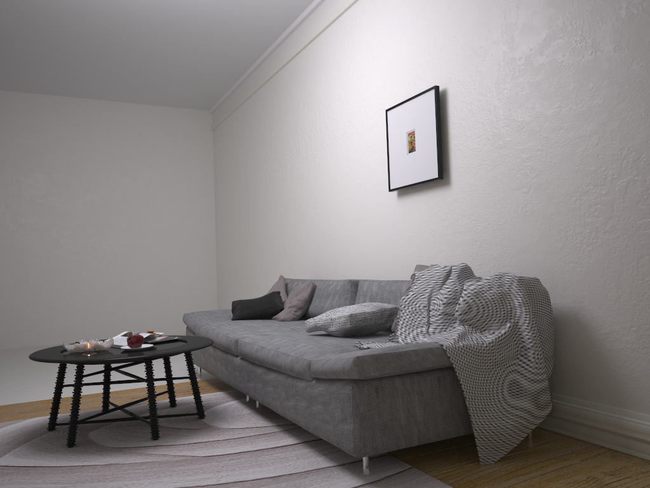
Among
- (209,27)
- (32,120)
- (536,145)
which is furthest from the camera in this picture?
(32,120)

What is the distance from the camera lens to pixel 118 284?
755cm

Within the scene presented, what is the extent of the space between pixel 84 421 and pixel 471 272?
2225mm

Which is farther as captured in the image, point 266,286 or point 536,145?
point 266,286

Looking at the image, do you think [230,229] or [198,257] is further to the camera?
[198,257]

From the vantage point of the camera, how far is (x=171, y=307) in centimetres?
786

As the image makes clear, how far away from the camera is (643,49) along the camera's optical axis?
231cm

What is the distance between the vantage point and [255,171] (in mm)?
6603

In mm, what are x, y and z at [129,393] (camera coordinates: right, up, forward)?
(-1536, -1051, 3968)

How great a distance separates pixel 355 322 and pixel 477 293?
2.29 ft

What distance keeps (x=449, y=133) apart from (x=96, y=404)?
112 inches

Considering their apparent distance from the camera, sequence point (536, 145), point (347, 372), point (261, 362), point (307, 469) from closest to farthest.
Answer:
point (347, 372) → point (307, 469) → point (536, 145) → point (261, 362)

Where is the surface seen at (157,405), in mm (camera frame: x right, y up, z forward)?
(-1188, -1008, 3523)

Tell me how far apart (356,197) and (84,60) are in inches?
149

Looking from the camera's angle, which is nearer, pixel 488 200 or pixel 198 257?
pixel 488 200

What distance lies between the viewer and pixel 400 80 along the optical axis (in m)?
3.88

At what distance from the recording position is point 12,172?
7044 mm

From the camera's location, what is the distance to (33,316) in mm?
7064

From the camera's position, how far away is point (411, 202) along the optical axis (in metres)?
3.79

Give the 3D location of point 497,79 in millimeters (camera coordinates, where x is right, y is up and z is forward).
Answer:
(815, 896, 3047)

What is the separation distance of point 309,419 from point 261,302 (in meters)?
2.02

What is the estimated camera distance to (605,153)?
2.47m

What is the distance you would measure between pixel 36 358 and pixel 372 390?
174 cm
